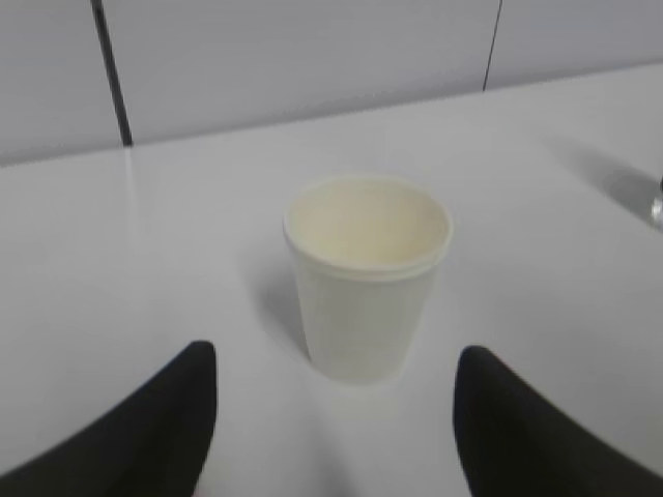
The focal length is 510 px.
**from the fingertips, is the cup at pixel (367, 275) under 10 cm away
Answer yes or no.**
Yes.

